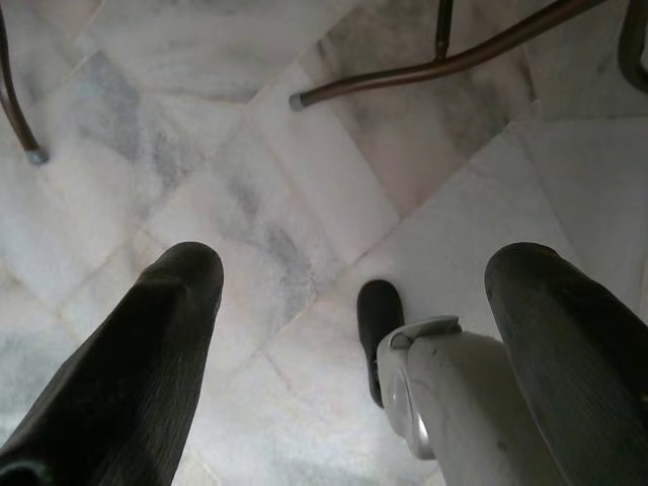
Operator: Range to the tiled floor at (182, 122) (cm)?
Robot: 65.5 centimetres
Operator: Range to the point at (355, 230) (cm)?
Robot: 63.8 centimetres
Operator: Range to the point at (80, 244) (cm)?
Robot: 65.3 centimetres
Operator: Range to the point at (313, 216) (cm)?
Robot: 64.2 centimetres
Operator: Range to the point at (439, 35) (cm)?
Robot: 54.4 centimetres
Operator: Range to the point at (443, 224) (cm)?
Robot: 63.3 centimetres
